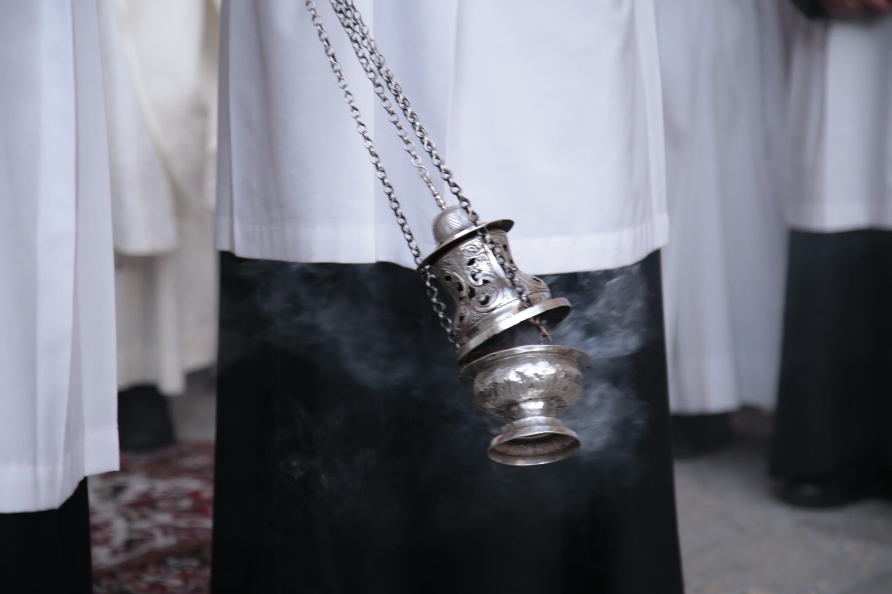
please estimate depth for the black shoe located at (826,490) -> 101.4 in
